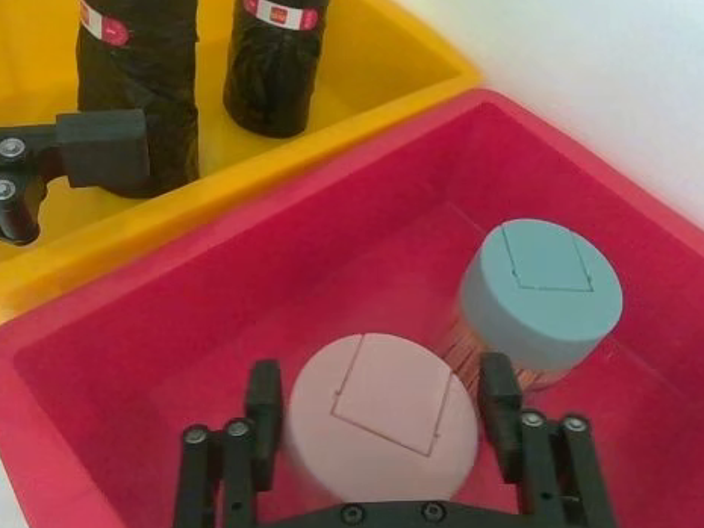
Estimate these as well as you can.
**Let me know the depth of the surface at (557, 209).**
Approx. 26.5 centimetres

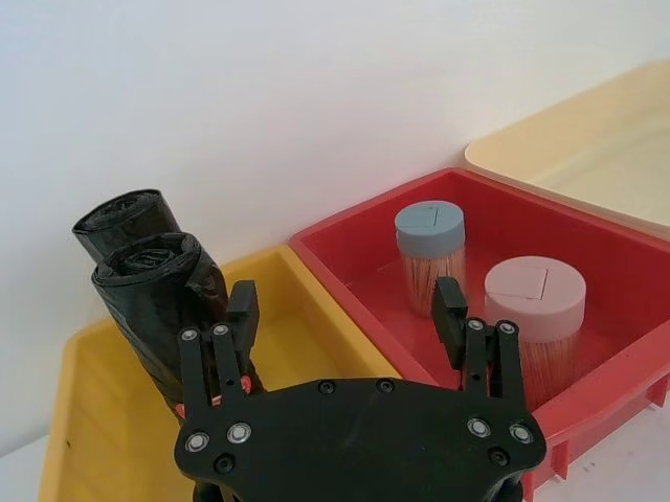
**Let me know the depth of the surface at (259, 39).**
Approx. 29.4 centimetres

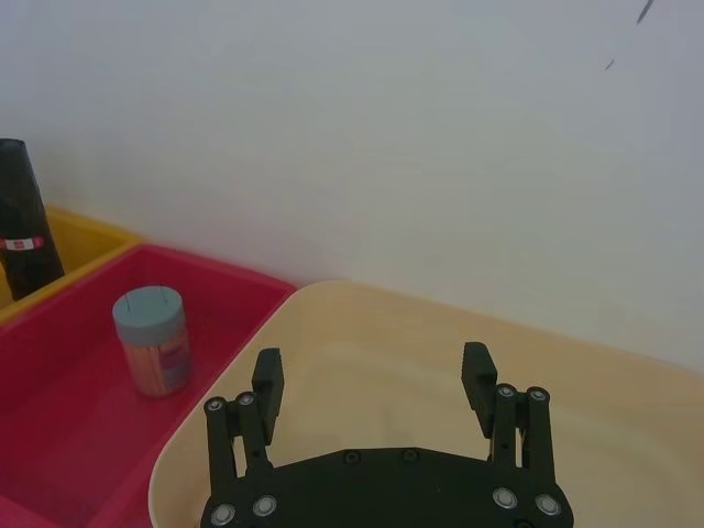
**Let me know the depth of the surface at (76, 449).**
Approx. 30.7 centimetres

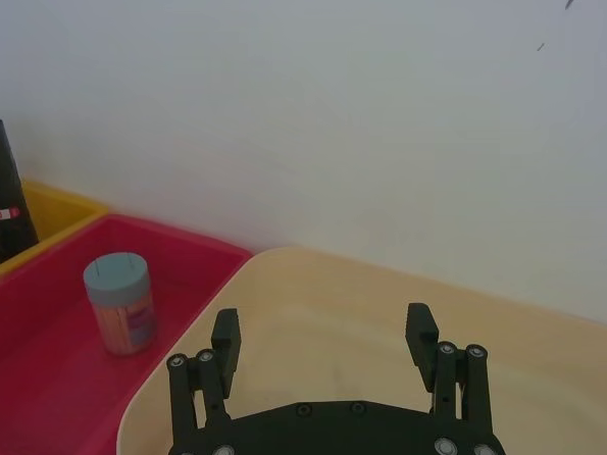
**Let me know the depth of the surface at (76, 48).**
Approx. 37.5 centimetres

